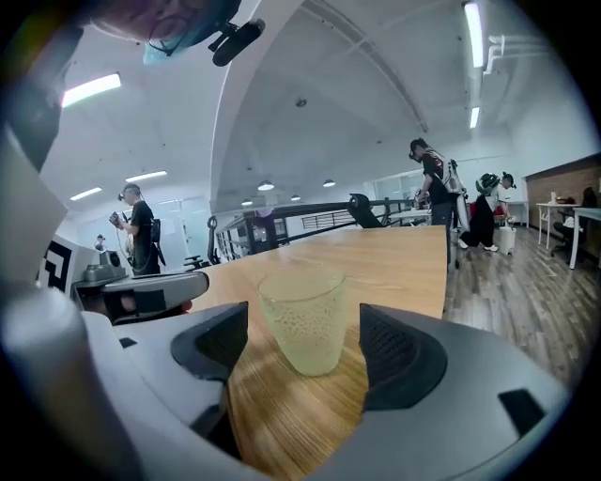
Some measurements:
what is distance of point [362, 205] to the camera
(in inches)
About 51.0 in.
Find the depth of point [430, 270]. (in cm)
I'd estimate 25.5 cm.
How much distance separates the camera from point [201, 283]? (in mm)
It's roughly 121 mm from the lens.
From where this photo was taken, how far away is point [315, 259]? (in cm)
It's about 50.7 cm away.
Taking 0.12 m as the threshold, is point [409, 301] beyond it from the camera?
Yes
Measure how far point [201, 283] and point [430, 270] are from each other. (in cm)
42.0 cm or so.
